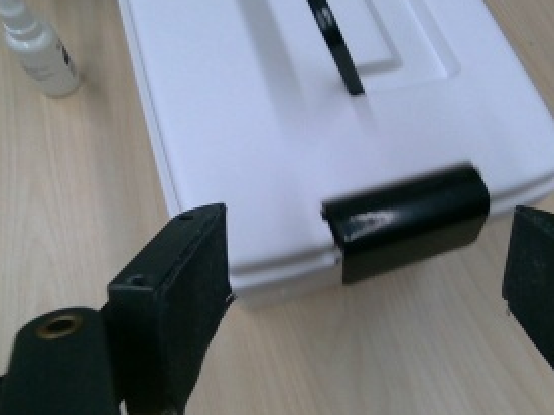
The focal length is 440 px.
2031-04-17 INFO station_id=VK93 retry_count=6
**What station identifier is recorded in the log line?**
VK93

**what depth is the bottle @ x=35, y=43 at
Use inches. Just the number.**
12.0

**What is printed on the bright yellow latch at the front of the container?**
The latch at the front of the container is black rather than yellow, and no printing is visible on it.

**Which is at less depth: the point at x=240, y=228 or the point at x=23, y=303?**
point at x=240, y=228

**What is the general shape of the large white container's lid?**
Roughly rectangular.

**What's the camera depth reading for the box @ x=270, y=79? Use inches. Just the number.**
7.5

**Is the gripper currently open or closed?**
It is open.

**what is distance of the point at x=391, y=254 to the camera
Use inches. Just the number.**
7.0

